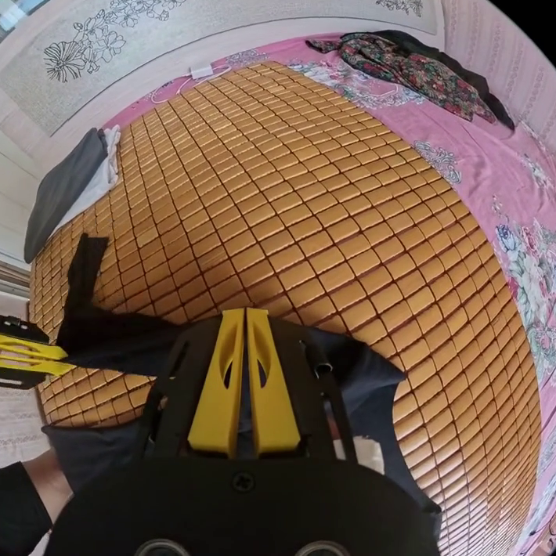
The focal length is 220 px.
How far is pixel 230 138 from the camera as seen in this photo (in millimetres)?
338

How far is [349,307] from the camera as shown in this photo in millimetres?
234

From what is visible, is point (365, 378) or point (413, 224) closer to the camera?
point (365, 378)

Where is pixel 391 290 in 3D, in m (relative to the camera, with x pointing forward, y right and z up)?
(0.237, 0.131, -0.012)

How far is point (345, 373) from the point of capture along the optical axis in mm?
198

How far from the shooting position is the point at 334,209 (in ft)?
0.901

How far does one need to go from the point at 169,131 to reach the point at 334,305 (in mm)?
460

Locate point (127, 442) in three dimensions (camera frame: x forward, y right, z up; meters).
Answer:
(0.185, -0.193, -0.212)

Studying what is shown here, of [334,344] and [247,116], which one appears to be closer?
[334,344]

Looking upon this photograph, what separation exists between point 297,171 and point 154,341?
295 millimetres

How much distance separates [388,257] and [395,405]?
0.168 metres

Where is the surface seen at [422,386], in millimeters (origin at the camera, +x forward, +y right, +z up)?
(201, 170, -114)

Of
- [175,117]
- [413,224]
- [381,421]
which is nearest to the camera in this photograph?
[381,421]

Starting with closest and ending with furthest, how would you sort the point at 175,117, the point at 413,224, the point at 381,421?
the point at 381,421 → the point at 413,224 → the point at 175,117

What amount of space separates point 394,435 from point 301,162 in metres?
0.372

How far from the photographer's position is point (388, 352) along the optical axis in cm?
21.6

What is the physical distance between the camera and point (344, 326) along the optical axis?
22.7 centimetres

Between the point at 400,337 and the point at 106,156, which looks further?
the point at 106,156

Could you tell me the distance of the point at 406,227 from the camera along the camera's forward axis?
263mm

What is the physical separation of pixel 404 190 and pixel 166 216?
0.348 meters

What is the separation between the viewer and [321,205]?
0.911ft

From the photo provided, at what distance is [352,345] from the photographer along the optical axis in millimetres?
211

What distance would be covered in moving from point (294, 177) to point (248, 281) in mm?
167
